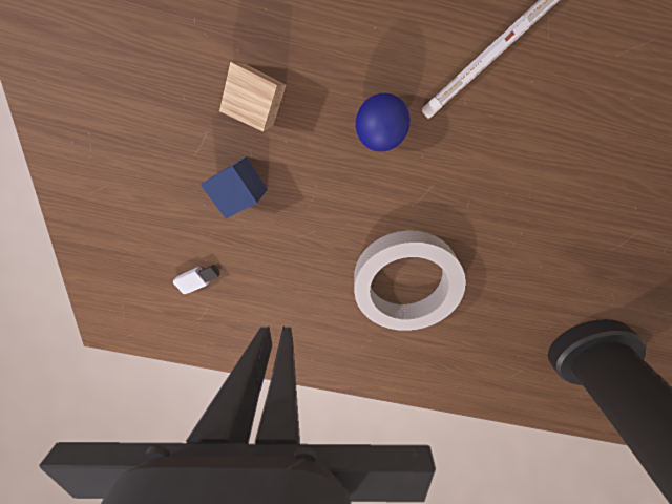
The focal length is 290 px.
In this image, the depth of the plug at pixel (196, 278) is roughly 307 mm.
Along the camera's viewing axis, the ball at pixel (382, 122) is 197 mm out.
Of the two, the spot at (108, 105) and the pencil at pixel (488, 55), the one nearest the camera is the pencil at pixel (488, 55).
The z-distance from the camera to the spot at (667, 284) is 296 mm.
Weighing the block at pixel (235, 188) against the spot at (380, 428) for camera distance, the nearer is the block at pixel (235, 188).
